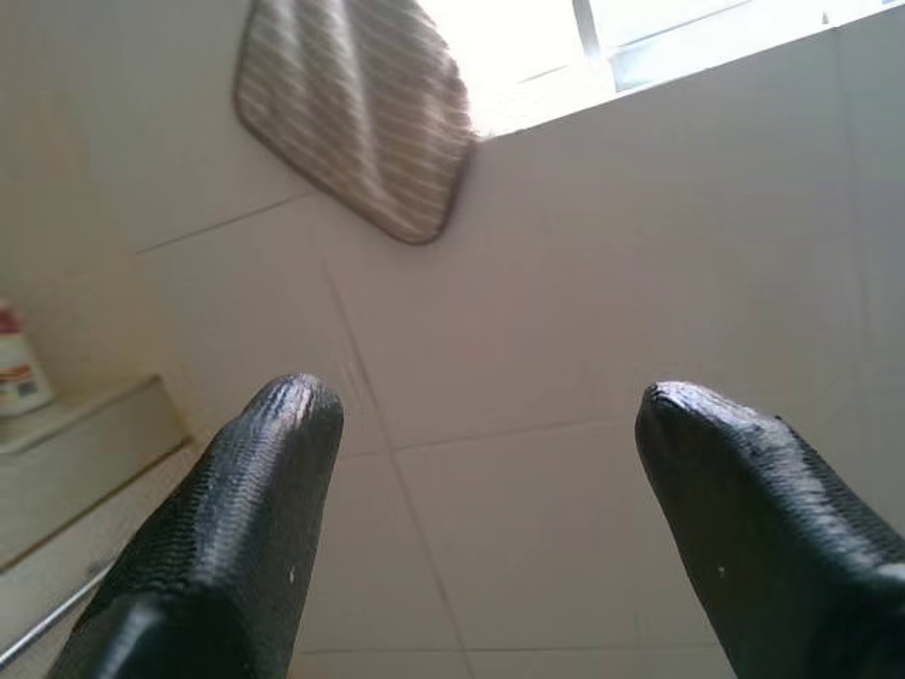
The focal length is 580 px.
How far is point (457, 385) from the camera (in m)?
0.489
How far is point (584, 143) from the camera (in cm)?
39.5
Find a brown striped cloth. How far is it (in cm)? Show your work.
Location: (349, 88)
Endpoints: (242, 121), (470, 121)
Size in pixels = 470 - 242 = 228 px
Physical size ~ 17.5 cm
Distance from the camera = focal length * physical size / size in pixels = 580 * 17.5 / 228 = 44.5 cm
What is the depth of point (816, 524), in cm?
6.0
